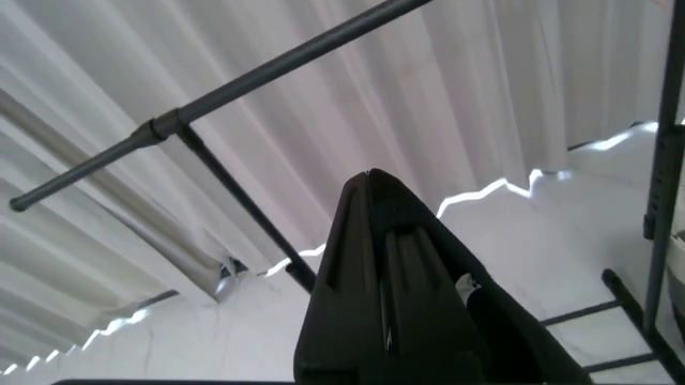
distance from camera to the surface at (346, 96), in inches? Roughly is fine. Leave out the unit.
51

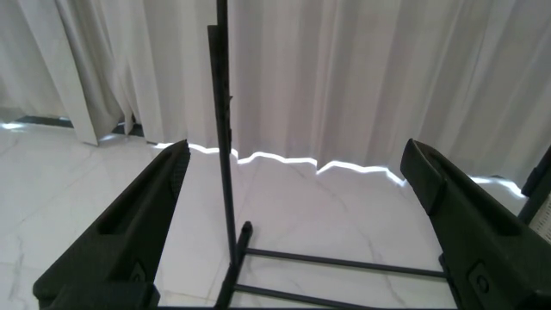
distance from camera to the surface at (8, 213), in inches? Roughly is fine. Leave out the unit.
43

